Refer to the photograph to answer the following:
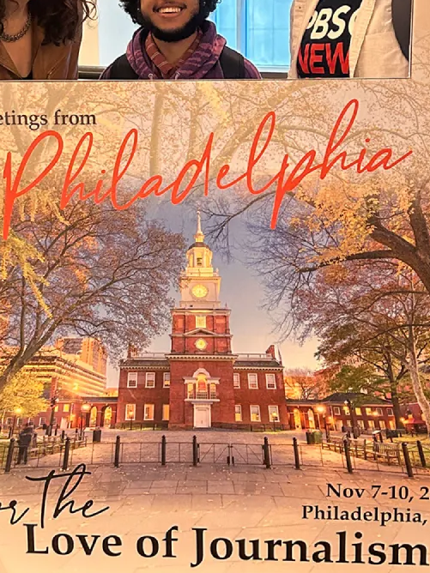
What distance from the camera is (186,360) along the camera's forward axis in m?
1.66

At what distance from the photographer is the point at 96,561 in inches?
70.6

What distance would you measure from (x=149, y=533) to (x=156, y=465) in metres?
0.13

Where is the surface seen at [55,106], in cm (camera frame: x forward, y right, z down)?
(153, -26, -29)

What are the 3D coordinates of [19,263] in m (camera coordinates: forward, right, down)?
(1.62, -0.33, -0.04)

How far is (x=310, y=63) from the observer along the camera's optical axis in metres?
1.50

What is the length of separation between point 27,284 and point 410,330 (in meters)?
0.65

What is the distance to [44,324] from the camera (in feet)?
5.42

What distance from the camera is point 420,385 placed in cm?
167

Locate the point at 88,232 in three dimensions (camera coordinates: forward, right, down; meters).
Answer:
(1.60, -0.21, -0.09)

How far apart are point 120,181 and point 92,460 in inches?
19.6

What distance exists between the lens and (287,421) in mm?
1688

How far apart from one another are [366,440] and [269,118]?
1.89 feet

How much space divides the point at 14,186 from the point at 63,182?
0.08m

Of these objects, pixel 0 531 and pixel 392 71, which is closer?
pixel 392 71

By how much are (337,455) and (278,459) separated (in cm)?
10

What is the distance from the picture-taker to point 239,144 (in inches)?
60.8

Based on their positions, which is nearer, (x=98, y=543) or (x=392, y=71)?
(x=392, y=71)

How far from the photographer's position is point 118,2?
4.86 feet

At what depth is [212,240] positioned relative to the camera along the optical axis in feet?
5.24
